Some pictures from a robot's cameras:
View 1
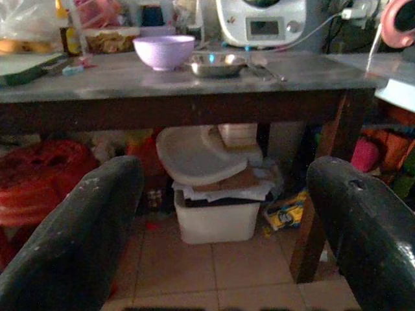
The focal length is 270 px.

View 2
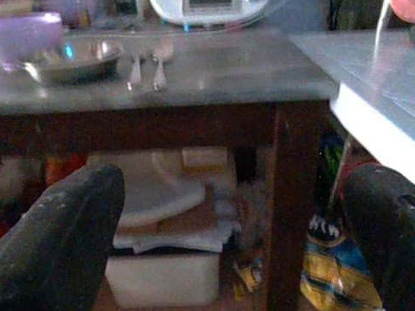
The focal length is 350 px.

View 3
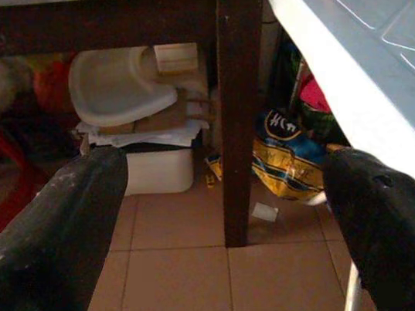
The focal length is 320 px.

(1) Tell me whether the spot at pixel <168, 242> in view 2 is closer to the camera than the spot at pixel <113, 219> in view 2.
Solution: No
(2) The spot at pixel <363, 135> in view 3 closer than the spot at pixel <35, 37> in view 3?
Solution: Yes
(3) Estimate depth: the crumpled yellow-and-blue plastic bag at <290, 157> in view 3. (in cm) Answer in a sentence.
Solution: The crumpled yellow-and-blue plastic bag at <290, 157> in view 3 lies at roughly 82.6 cm from the camera.
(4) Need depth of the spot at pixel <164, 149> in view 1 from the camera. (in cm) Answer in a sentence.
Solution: The distance between the camera and the spot at pixel <164, 149> in view 1 comes out to 107.7 cm.
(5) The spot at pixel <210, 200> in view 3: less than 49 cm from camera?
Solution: No
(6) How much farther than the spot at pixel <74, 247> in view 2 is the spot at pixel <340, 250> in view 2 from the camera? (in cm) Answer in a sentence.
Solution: The extra depth of the spot at pixel <340, 250> in view 2 over the spot at pixel <74, 247> in view 2 is 75.8 cm.
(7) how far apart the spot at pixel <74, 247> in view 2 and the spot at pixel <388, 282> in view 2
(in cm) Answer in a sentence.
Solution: From the spot at pixel <74, 247> in view 2 to the spot at pixel <388, 282> in view 2 it is 6.7 cm.
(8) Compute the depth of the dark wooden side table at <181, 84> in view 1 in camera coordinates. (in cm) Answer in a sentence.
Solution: The dark wooden side table at <181, 84> in view 1 appears at a camera distance of 48.6 cm.
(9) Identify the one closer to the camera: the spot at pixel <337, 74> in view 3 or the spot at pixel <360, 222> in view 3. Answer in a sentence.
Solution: Comparing how far the spot at pixel <337, 74> in view 3 and the spot at pixel <360, 222> in view 3 are from the camera, the nearer is the spot at pixel <360, 222> in view 3.
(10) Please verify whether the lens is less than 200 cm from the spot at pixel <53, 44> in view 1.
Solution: Yes
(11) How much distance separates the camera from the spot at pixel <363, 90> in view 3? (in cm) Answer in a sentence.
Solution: The image puts the spot at pixel <363, 90> in view 3 at a depth of 17.8 cm.
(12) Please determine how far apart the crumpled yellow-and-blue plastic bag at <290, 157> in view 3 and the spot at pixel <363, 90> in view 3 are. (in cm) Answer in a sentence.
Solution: In the real scene, the crumpled yellow-and-blue plastic bag at <290, 157> in view 3 and the spot at pixel <363, 90> in view 3 are separated by 66.2 cm, point to point.
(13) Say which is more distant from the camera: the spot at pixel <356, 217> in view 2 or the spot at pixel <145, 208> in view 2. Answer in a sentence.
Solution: Out of the spot at pixel <356, 217> in view 2 and the spot at pixel <145, 208> in view 2, the one further from the camera is the spot at pixel <145, 208> in view 2.
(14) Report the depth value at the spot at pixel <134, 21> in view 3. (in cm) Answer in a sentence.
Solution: Along the camera's viewing axis, the spot at pixel <134, 21> in view 3 is 41.5 cm out.
